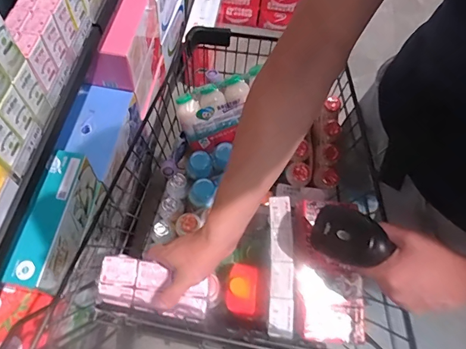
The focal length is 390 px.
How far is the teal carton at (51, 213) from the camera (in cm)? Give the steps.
Opposite edges: (86, 158), (26, 287)
Actual size: about 29.4 cm
Size in the image = sqrt((86 - 26)^2 + (287 - 158)^2) = 142 px
Depth = focal length * actual size / size in the image = 390 * 29.4 / 142 = 80.7 cm
